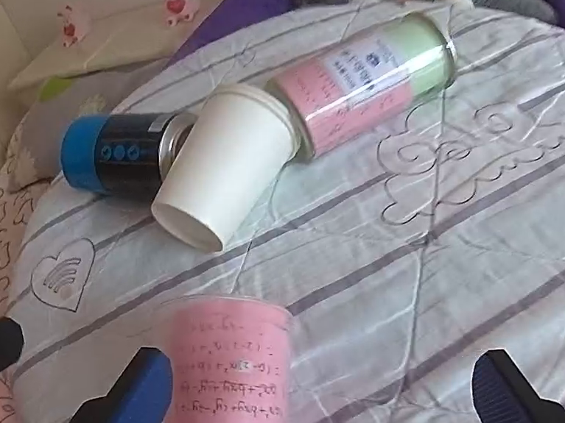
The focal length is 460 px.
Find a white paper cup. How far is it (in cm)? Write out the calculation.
Position in the image: (244, 136)
Edge pixels: (170, 233), (273, 97)
Size in pixels = √((273 - 170)² + (233 - 97)²) = 171 px
Physical size ≈ 10.9 cm
Depth = focal length · physical size / size in pixels = 460 · 10.9 / 171 = 29.3 cm
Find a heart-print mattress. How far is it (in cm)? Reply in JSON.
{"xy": [535, 212], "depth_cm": 25.7}
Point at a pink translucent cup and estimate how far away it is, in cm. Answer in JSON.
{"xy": [227, 349], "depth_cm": 18.5}
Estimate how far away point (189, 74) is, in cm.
45.7
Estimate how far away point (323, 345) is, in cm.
23.5
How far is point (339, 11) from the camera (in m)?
0.49
